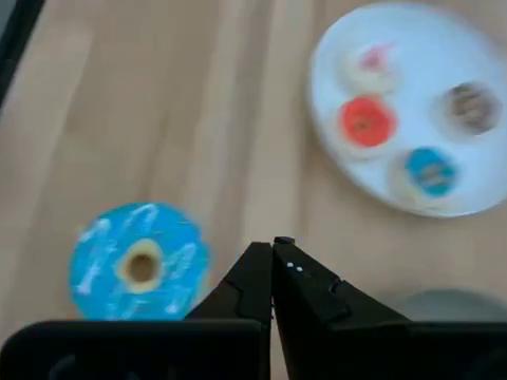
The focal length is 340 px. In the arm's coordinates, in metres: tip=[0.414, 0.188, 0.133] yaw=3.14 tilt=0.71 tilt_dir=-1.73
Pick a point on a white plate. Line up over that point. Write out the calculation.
White plate: pixel (505, 174)
Where the gripper would land: (228, 281)
Gap right in the image ~ 0.231 m
Gap up in the image ~ 0.089 m
Image right, in the arm's axes = (cos(yaw), sin(yaw)) = (cos(3.14), sin(3.14)) = (-1.000, 0.002)
Image up, in the arm's axes = (-sin(yaw), cos(yaw)) = (-0.002, -1.000)
Move = gap right * image right + gap up * image up = 0.231 * (-1.000, 0.002) + 0.089 * (-0.002, -1.000) = (-0.231, -0.089) m
Target = tip + move = (0.414, 0.188) + (-0.231, -0.089) = (0.183, 0.099) m
Distance to move = sqrt((-0.231)**2 + (-0.089)**2) = 0.248 m
Already lined up (within 0.02 m)? 0.248 >= 0.02, so no
